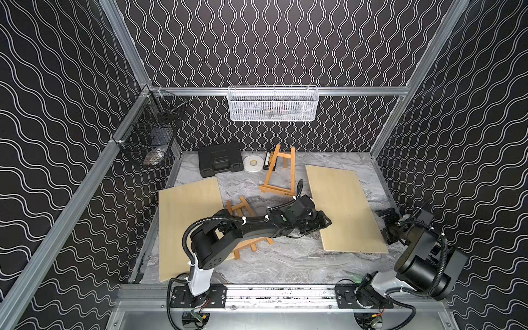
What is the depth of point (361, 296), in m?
0.71
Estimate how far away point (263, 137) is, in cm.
118.7
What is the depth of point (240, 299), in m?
0.76
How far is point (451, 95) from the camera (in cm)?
73.4
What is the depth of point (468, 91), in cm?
67.0
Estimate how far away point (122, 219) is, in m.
0.79
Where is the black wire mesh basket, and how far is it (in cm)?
(146, 137), 95.8 cm
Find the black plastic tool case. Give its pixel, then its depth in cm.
(214, 159), 113.4 cm
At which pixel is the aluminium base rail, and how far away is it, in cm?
(310, 307), 75.2 cm
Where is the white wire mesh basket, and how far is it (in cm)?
(283, 103), 104.1 cm
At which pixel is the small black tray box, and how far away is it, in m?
(266, 162), 1.161 m
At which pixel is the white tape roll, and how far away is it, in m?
(252, 163), 1.169 m
